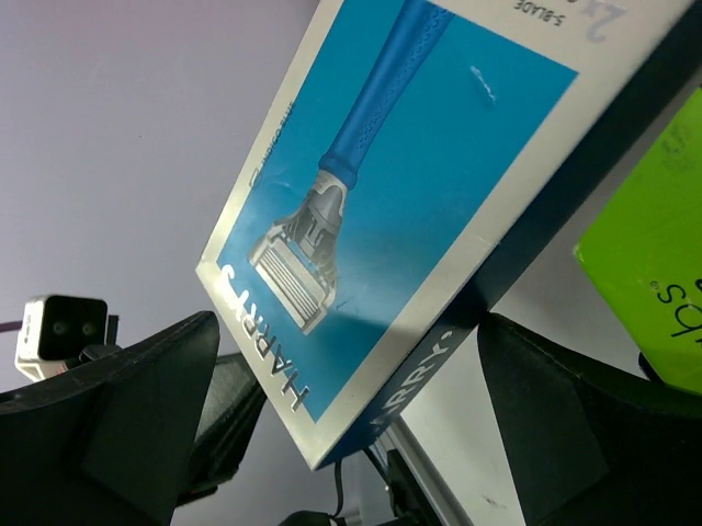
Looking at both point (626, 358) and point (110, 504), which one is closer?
point (110, 504)

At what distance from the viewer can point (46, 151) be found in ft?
1.532

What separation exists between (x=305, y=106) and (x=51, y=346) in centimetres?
22.5

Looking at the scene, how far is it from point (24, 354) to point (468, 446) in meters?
0.293

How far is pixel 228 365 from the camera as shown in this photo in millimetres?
217

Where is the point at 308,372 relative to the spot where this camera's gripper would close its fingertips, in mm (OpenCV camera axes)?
(-11, 21, 6)

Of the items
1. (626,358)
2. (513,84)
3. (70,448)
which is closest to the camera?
(70,448)

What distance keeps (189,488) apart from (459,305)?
0.182 m

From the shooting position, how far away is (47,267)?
49.5cm

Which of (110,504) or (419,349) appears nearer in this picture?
(110,504)

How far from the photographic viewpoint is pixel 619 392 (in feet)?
0.250

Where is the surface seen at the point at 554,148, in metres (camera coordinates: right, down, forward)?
(0.048, -0.026, 0.100)

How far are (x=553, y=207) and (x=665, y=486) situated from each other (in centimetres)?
7.0

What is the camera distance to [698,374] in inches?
3.06

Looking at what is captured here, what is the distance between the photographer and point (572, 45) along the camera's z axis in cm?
9.8

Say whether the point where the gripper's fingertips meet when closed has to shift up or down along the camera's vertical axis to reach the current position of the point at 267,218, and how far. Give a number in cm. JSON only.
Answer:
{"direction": "up", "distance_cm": 3.6}

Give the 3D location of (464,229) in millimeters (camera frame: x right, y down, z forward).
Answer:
(31, -9, 116)

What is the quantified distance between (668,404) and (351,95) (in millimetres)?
122

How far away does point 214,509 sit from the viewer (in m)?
0.645

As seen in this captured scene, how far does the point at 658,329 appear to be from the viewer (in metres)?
0.084

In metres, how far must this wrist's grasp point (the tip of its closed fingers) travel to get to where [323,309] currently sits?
0.008

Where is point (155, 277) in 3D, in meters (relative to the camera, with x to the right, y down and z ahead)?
(-0.240, 0.020, 0.533)

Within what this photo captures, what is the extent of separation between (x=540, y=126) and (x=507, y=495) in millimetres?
229

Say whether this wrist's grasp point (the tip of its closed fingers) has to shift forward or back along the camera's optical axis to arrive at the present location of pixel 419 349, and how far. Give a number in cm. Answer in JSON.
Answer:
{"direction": "back", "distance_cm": 2.2}

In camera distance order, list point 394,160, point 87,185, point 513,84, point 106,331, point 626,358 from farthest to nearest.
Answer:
point 87,185 → point 106,331 → point 626,358 → point 394,160 → point 513,84

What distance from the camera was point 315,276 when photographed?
0.159 metres

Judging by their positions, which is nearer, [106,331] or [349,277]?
[349,277]
